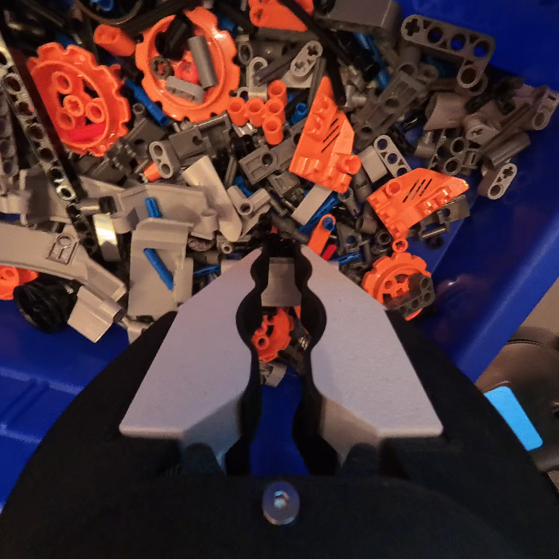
* **pixel (487, 41) z distance from camera:** 0.106 m
* **lens-to-pixel (295, 95) distance:** 0.138 m
* **pixel (58, 252) vs pixel (327, 384) closest:** Pixel (327, 384)
* **pixel (254, 161) distance to camera:** 0.136 m
* **depth of pixel (328, 96):** 0.129 m
* **sensor-to-pixel (400, 417) distance:** 0.065 m
